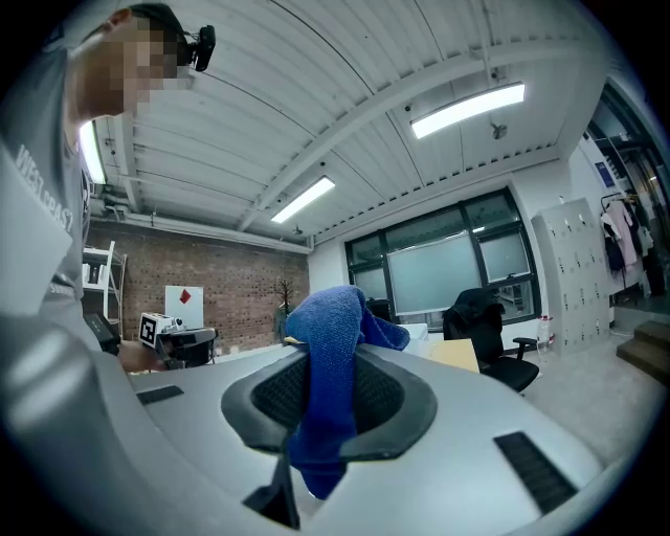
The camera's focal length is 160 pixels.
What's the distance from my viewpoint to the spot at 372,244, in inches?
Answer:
147.7 in
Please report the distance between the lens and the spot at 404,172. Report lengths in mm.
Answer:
2140 mm
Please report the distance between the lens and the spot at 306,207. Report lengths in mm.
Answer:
2925 mm
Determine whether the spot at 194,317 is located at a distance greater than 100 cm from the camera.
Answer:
yes
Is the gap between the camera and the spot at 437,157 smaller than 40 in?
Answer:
no
